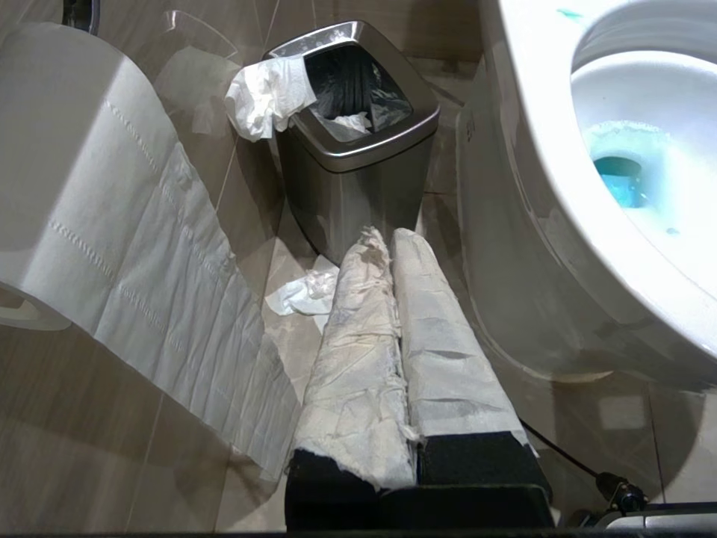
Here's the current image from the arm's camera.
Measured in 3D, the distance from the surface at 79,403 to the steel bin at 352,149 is 396 mm.
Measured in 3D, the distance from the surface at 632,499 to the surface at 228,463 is 499 mm.
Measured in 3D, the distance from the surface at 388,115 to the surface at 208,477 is 547 mm.
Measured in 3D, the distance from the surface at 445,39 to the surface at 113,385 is 959 mm.
